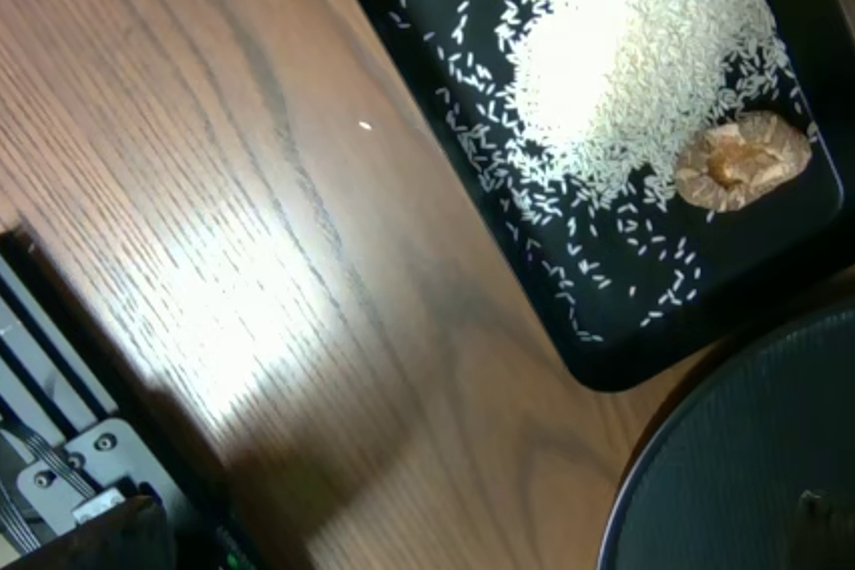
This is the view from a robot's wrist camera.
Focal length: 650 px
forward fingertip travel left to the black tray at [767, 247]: 26 cm
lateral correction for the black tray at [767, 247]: Right 15 cm
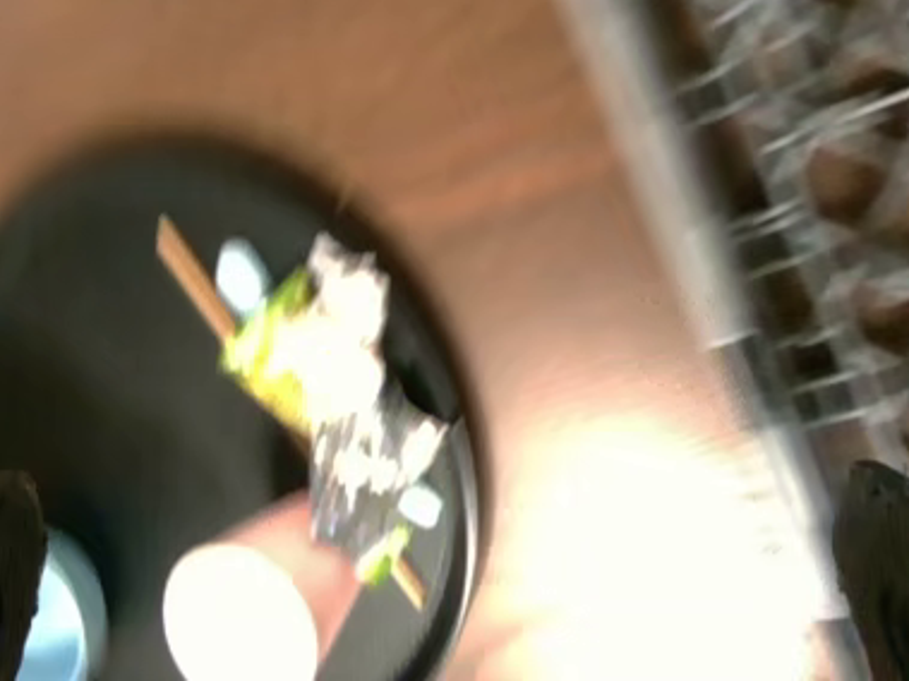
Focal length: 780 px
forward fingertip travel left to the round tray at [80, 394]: 31 cm
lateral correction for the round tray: Left 22 cm
